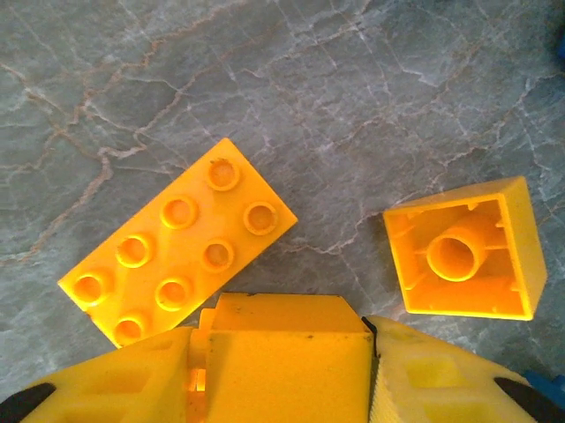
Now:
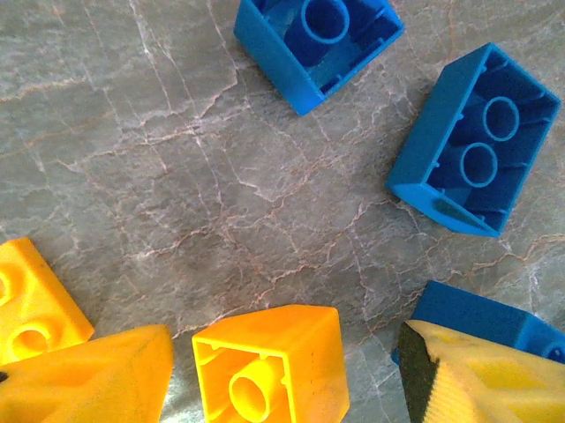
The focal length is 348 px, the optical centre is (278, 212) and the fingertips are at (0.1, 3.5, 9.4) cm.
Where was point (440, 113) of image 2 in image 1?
out of view
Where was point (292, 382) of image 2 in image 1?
[510, 221]
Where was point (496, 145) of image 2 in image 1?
out of view
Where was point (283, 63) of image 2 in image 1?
out of view
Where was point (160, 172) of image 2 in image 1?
[331, 69]
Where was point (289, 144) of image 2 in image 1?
[447, 27]
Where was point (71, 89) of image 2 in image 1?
[249, 4]
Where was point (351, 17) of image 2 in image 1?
out of view
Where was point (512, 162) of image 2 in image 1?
out of view
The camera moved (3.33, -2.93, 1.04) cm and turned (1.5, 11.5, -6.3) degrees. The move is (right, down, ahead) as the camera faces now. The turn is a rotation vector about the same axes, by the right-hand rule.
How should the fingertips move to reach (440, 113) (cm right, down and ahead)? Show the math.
Match in image 1: out of view, so can't triangulate
Depth by eye ≈ 10.4 cm
Right of the camera = (x - centre x) · depth / focal length = (440 - 278) · 10.4 / 348 = 4.8 cm
Down from the camera = (y - centre y) · depth / focal length = (113 - 212) · 10.4 / 348 = -3.0 cm
Offset = (right, down, depth) - fingertips = (4.8, -3.0, 10.4) - (0.1, 3.5, 9.4) = (4.7, -6.5, 1.0) cm
Between the fingers? no
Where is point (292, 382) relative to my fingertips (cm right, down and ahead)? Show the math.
Match in image 1: (510, 221)
Lens distortion: small
Corrected for the turn = (510, 221) rotated by (-1.5, -11.5, 6.3) degrees = (418, 248)
Disparity in y = 248 - 382 = -134 px
Pixels from centre = 248 - 212 = 36 px
Depth = (focal length · move down - pixels from centre · move ahead) / disparity = (348 · (-2.93) - 36 · 1.04) / (-134) = (-1019.64 - 37.44) / (-134) = -1057.08 / (-134) = 7.9 cm
Right of the camera = (x - centre x) · depth / focal length = (292 - 278) · 7.9 / 348 = 0.3 cm
Down from the camera = (y - centre y) · depth / focal length = (382 - 212) · 7.9 / 348 = 3.9 cm
Offset = (right, down, depth) - fingertips = (0.3, 3.9, 7.9) - (0.1, 3.5, 9.4) = (0.2, 0.4, -1.5) cm
Between the fingers? yes
